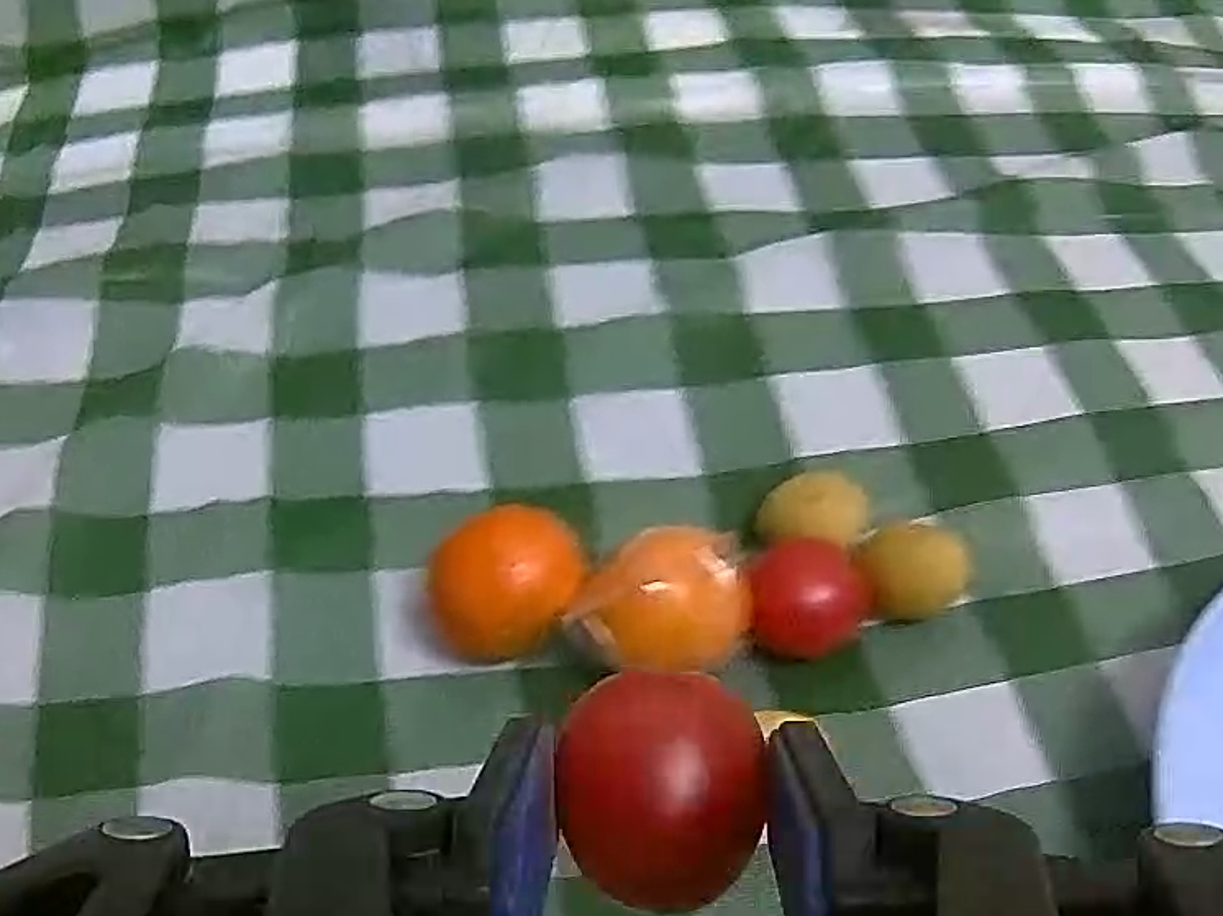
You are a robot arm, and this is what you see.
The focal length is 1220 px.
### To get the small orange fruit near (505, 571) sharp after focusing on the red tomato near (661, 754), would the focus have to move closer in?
no

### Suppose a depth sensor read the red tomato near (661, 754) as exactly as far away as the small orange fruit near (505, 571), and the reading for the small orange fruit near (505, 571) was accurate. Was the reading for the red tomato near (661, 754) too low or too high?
too high

